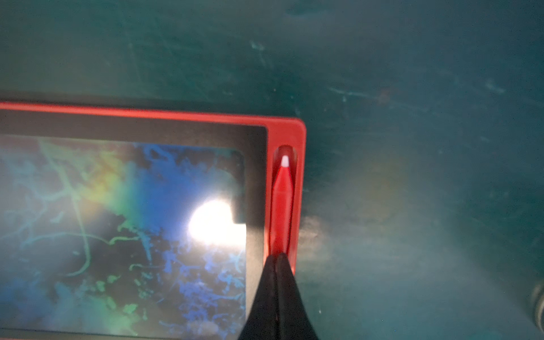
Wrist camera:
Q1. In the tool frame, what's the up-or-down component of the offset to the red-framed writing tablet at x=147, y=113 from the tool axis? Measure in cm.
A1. Up by 7.0 cm

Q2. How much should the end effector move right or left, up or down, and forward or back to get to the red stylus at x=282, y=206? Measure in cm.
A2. Right by 0.3 cm / up by 3.6 cm / forward by 0.1 cm

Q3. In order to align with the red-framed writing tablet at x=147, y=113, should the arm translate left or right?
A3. Left

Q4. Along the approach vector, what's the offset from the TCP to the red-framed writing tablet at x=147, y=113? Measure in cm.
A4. 1.1 cm

